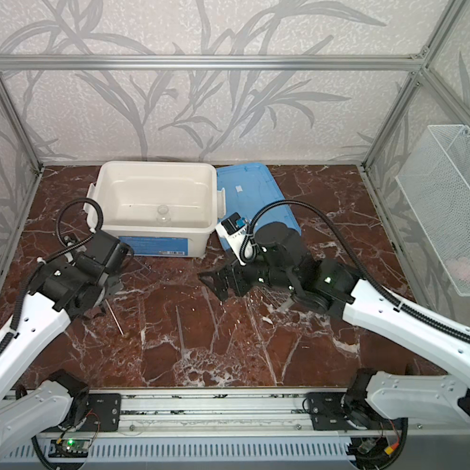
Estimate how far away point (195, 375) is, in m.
0.807
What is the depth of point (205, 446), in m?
0.717
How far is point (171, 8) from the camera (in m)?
0.875
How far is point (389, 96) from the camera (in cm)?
108.0
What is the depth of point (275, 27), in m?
0.920
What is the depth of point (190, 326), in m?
0.877
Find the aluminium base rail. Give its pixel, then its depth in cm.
(279, 414), 78.6 cm
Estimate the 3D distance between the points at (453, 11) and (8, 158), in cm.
129.3
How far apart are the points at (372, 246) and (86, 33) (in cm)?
100.5
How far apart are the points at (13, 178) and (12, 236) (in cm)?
19.2
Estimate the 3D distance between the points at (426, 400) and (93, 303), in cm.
53.0
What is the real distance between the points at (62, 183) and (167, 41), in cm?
58.0
